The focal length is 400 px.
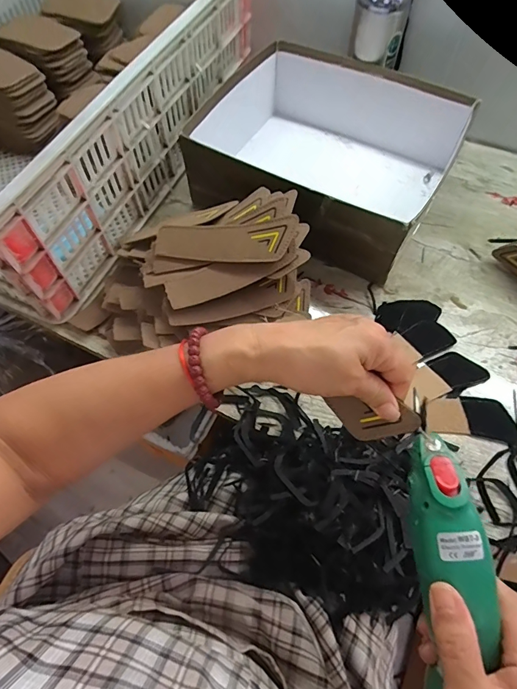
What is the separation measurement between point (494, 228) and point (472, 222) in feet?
0.105

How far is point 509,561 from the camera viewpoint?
1.306ft

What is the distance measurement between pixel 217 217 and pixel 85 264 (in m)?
0.221

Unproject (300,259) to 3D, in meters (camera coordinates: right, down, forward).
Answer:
(0.044, -0.090, 0.430)

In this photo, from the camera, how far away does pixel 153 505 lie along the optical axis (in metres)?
0.434

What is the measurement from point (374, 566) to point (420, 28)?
2.388 feet

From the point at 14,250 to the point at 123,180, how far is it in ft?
0.631

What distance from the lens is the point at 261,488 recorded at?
1.362 ft

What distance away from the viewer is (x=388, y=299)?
54.2 cm

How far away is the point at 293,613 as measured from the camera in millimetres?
327

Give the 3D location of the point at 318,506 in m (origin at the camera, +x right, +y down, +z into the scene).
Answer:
(0.058, 0.158, 0.394)

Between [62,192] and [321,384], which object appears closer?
[321,384]

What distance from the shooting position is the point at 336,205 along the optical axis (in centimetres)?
47.8

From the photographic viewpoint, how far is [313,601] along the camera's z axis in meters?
0.386

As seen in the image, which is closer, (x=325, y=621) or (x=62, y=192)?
(x=325, y=621)

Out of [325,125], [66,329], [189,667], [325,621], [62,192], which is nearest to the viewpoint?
[189,667]

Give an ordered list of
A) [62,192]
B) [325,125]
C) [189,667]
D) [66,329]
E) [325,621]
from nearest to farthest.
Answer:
[189,667] < [325,621] < [62,192] < [66,329] < [325,125]

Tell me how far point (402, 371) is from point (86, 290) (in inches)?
16.82

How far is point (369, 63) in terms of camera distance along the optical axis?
0.612 m

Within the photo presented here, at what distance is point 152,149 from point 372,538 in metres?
0.557

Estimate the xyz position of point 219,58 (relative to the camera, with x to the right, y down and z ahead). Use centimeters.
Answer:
(-6.3, -45.4, 64.3)

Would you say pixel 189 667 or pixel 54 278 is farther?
pixel 54 278

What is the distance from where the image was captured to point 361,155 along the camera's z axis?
683 mm
